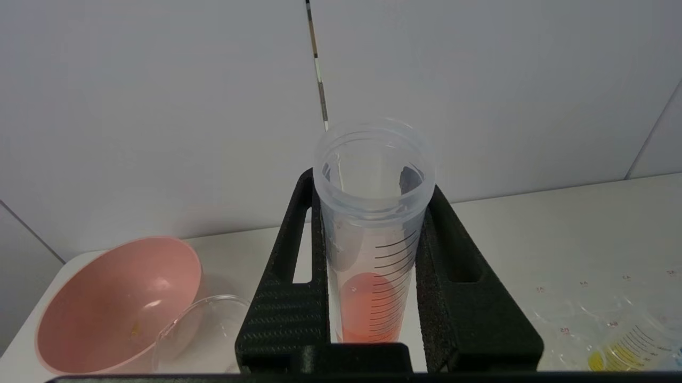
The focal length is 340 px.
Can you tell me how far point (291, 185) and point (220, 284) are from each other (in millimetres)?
150

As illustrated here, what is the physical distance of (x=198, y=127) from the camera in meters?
0.373

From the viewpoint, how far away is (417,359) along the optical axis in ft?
1.052

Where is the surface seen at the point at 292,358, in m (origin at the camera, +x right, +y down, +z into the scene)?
(-0.008, 0.031, 0.063)

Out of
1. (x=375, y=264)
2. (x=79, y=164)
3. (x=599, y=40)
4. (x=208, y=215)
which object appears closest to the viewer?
(x=375, y=264)

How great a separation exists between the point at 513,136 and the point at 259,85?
0.302 metres

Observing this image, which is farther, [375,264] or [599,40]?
[599,40]

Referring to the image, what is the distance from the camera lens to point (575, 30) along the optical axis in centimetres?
33.4

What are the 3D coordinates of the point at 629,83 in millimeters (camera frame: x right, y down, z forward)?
(323, -117, 377)

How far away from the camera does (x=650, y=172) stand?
1.532 ft

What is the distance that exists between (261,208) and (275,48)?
0.213 m

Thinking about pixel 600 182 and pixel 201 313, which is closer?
pixel 201 313

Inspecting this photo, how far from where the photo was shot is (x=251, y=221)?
18.65 inches

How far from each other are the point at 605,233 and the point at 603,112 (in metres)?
0.144

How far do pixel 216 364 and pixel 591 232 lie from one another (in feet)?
1.465

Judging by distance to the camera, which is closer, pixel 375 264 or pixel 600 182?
pixel 375 264

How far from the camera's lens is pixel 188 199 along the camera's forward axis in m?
0.437

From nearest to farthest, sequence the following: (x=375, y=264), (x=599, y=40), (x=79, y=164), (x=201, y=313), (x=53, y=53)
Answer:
(x=375, y=264), (x=201, y=313), (x=53, y=53), (x=599, y=40), (x=79, y=164)

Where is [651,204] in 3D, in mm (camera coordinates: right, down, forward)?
(399, 19, 433)

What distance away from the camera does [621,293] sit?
34.1 cm

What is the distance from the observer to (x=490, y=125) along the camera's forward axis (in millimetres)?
400

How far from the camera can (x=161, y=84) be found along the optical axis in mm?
340

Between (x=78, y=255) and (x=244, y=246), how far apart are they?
9.66 inches
